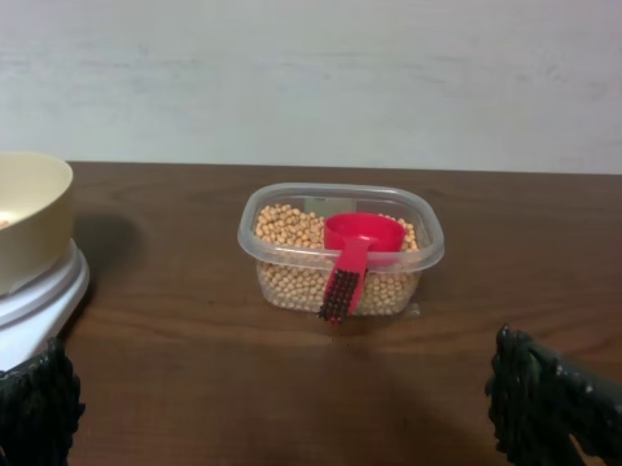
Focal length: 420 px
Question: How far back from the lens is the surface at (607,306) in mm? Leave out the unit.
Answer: 383

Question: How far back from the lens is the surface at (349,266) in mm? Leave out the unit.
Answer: 279

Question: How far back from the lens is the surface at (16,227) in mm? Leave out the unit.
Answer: 258

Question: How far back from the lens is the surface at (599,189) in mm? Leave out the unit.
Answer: 590

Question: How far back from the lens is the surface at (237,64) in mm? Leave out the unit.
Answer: 539

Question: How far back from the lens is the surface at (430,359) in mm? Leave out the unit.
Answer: 320

